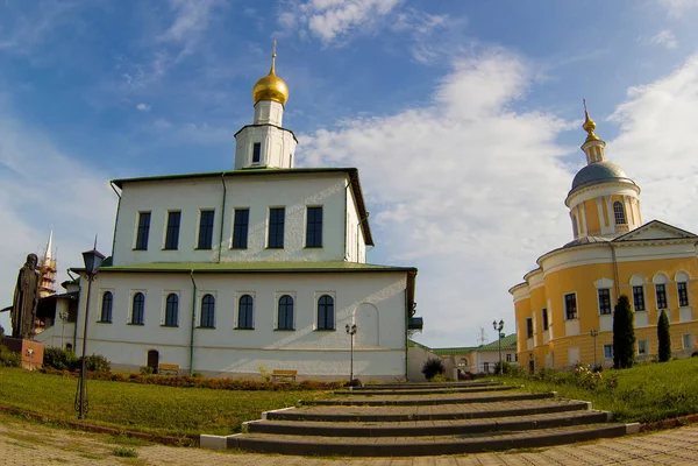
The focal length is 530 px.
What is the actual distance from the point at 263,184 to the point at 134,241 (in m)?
7.96

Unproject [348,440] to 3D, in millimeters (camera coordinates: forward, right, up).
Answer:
(9586, -10, -3744)

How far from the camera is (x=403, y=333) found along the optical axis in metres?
24.0

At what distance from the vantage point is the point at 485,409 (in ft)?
37.3

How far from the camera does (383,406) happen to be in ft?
42.7

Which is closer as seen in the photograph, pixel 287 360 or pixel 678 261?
pixel 287 360

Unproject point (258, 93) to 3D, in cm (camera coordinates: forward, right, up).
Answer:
(3450, -585, 902)

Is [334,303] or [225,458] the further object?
[334,303]

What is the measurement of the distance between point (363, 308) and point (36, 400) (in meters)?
14.5

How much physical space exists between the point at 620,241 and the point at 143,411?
30.1 m

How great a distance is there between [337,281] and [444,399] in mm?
12111

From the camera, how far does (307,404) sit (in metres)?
13.3

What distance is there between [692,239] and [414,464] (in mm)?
31692

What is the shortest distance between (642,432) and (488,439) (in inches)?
112

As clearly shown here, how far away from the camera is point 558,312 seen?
34094 mm

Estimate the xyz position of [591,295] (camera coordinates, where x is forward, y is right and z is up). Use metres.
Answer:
(32.69, 14.91, -3.83)

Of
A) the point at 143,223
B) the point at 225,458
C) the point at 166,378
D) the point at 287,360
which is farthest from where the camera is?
the point at 143,223

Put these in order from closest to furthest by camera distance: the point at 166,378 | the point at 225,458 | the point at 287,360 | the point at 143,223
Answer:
the point at 225,458 → the point at 166,378 → the point at 287,360 → the point at 143,223

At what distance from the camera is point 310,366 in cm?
2420

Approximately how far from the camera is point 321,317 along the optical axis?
2491 cm

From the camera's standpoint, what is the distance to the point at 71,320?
89.7 ft

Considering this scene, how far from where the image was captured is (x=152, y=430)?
419 inches

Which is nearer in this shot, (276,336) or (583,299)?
(276,336)
